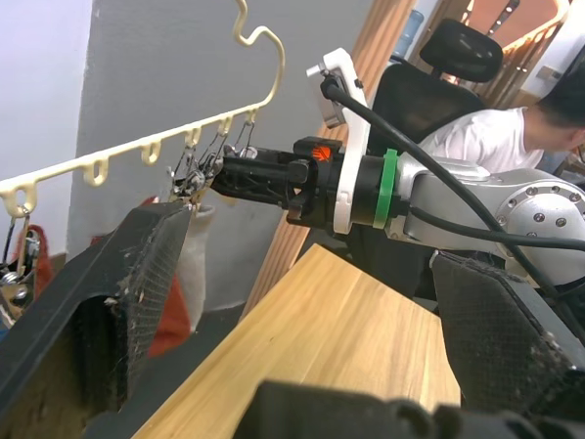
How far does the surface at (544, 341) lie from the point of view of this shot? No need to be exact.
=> ~7 cm
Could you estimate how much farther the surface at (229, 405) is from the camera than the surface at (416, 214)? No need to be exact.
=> ~15 cm
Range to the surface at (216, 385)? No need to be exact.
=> ~42 cm
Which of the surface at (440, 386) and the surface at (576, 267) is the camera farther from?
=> the surface at (440, 386)
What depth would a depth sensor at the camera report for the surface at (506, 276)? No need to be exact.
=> ~8 cm
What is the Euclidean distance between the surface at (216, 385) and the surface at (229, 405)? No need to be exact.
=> ~3 cm
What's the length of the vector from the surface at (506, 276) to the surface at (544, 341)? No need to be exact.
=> ~2 cm
